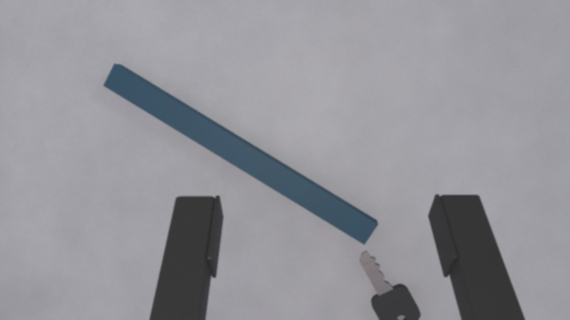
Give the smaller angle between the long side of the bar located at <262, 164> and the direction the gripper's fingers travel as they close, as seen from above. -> around 31°
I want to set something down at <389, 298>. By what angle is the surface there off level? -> around 0°
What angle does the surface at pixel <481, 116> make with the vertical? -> around 90°
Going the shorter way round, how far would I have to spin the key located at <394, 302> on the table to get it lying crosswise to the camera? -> around 60°
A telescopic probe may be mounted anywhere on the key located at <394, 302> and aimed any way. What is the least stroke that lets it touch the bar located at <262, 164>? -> around 0.2 in
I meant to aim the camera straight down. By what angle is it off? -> around 11°
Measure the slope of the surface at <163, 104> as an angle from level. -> around 0°
